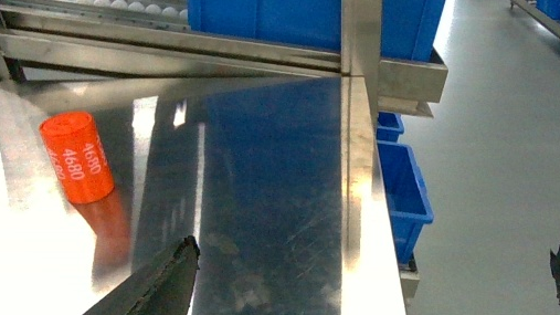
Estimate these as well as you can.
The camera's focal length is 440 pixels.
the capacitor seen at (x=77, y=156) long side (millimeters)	94
